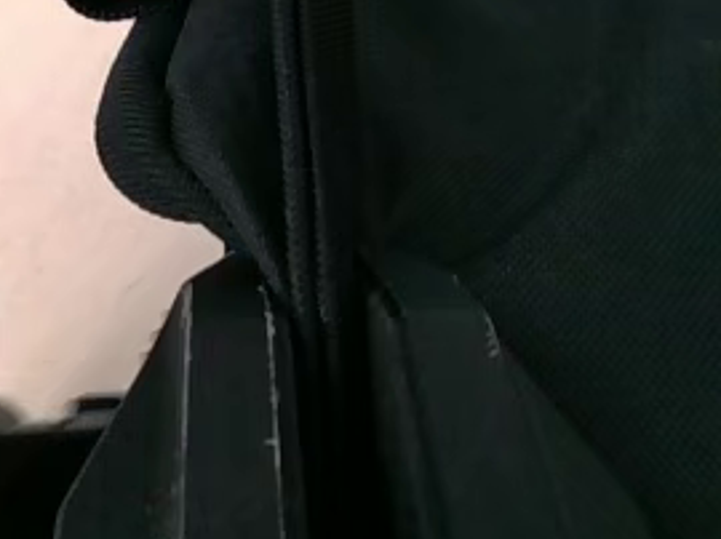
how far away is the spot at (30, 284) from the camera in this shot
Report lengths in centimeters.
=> It's 30.8 centimeters away.
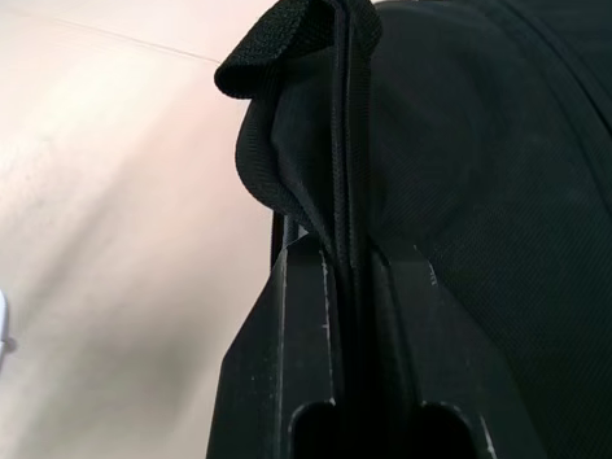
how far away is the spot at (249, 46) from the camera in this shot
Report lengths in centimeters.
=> It's 10.8 centimeters away.
